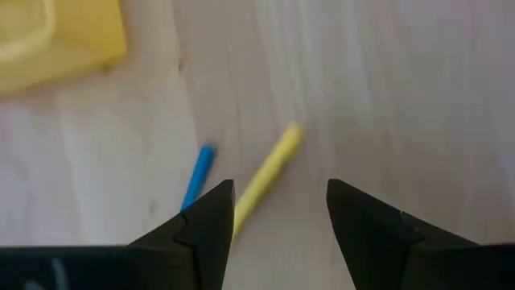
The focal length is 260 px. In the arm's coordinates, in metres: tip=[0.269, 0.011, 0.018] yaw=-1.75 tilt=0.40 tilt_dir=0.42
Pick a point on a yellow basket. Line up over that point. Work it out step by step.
Yellow basket: at (63, 37)
Where the gripper would land: (292, 181)
Offset right in the picture ≈ -0.097 m
Offset up in the picture ≈ 0.069 m
Picture right, in the arm's axes = (cos(yaw), sin(yaw)) = (cos(-1.75), sin(-1.75)) = (-0.178, -0.984)
Picture up, in the arm's axes = (-sin(yaw), cos(yaw)) = (0.984, -0.178)
Move = offset right * picture right + offset up * picture up = -0.097 * (-0.178, -0.984) + 0.069 * (0.984, -0.178) = (0.085, 0.083) m
New position = tip + move = (0.269, 0.011) + (0.085, 0.083) = (0.354, 0.094) m
Length of the move = sqrt(0.085^2 + 0.083^2) = 0.119 m
Lined up before moving (within 0.02 m)? 0.119 >= 0.02, so no
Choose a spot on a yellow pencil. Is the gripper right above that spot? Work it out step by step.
Yellow pencil: at (285, 148)
Where the gripper would land: (292, 181)
Offset right in the picture ≈ -0.003 m
Offset up in the picture ≈ 0.017 m
Picture right, in the arm's axes = (cos(yaw), sin(yaw)) = (cos(-1.75), sin(-1.75)) = (-0.178, -0.984)
Picture up, in the arm's axes = (-sin(yaw), cos(yaw)) = (0.984, -0.178)
Move = offset right * picture right + offset up * picture up = -0.003 * (-0.178, -0.984) + 0.017 * (0.984, -0.178) = (0.017, 0.000) m
New position = tip + move = (0.269, 0.011) + (0.017, 0.000) = (0.286, 0.011) m
Length of the move = sqrt(0.017^2 + 0.000^2) = 0.017 m
Lined up (within 0.02 m)? 0.017 < 0.02, so yes
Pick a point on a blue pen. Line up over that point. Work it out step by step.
Blue pen: at (208, 150)
Where the gripper would land: (292, 181)
Offset right in the picture ≈ -0.047 m
Offset up in the picture ≈ 0.016 m
Picture right, in the arm's axes = (cos(yaw), sin(yaw)) = (cos(-1.75), sin(-1.75)) = (-0.178, -0.984)
Picture up, in the arm's axes = (-sin(yaw), cos(yaw)) = (0.984, -0.178)
Move = offset right * picture right + offset up * picture up = -0.047 * (-0.178, -0.984) + 0.016 * (0.984, -0.178) = (0.024, 0.043) m
New position = tip + move = (0.269, 0.011) + (0.024, 0.043) = (0.293, 0.054) m
Length of the move = sqrt(0.024^2 + 0.043^2) = 0.049 m
Lined up before moving (within 0.02 m)? 0.049 >= 0.02, so no
